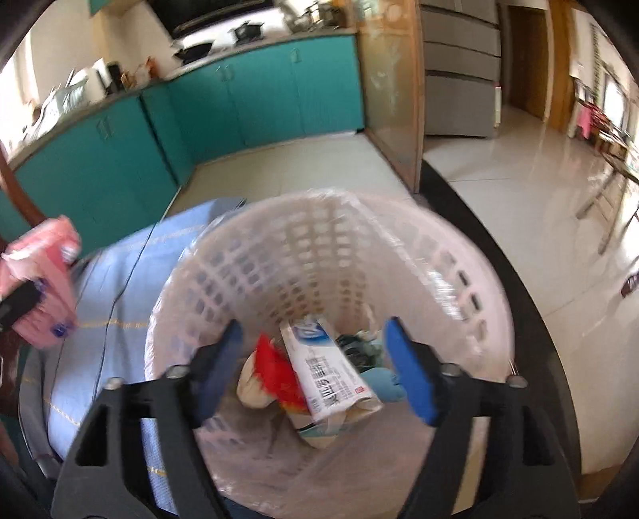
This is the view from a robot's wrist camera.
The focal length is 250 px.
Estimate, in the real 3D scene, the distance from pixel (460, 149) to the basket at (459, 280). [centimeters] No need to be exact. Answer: 159 cm
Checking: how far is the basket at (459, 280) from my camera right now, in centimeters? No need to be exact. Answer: 18 cm
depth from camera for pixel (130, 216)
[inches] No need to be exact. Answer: 35 in
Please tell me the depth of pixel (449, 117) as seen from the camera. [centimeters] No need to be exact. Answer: 133 cm
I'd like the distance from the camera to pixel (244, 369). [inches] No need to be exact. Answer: 9 in
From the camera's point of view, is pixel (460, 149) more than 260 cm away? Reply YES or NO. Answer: NO
